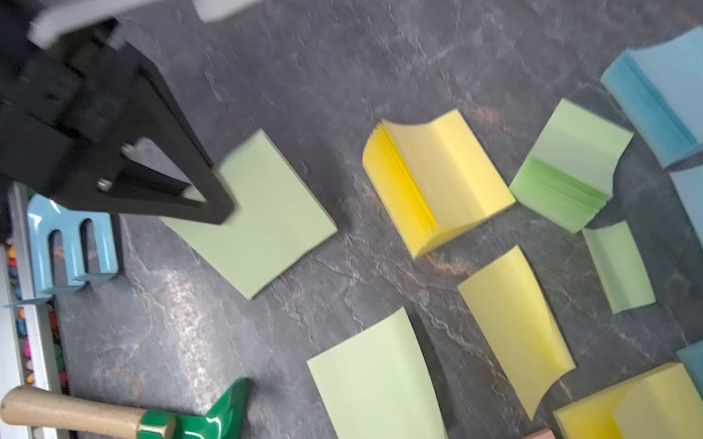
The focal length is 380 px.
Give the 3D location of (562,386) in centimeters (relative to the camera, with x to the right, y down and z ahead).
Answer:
(12.9, 9.6, 23.2)

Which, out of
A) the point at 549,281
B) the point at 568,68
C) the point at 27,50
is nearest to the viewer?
the point at 27,50

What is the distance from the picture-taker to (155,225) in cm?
27.7

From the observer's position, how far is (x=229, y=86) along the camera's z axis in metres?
0.313

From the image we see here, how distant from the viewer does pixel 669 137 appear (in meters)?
0.268

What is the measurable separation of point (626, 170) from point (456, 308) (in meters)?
0.150

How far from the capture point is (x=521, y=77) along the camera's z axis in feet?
0.997

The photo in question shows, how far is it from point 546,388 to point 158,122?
252 millimetres

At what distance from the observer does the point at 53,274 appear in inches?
10.38

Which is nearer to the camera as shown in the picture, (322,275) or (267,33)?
(322,275)

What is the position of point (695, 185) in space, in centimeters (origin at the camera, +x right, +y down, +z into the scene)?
(22.9, -1.9, 26.8)

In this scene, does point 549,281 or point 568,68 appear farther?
point 568,68

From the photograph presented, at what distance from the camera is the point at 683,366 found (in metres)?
0.223

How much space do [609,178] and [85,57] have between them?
0.946 ft

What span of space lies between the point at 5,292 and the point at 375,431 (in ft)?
0.916

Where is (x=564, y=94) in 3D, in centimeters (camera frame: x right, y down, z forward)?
(15.6, -8.4, 29.8)

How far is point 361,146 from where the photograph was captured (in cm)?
29.1

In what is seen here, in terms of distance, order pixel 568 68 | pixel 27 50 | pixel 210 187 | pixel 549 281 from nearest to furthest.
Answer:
pixel 27 50 < pixel 210 187 < pixel 549 281 < pixel 568 68

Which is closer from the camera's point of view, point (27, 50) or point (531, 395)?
point (27, 50)

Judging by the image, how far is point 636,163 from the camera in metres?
0.278

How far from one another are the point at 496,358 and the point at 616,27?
0.256 meters

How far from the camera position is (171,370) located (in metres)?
0.243

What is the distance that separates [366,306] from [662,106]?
0.230 metres
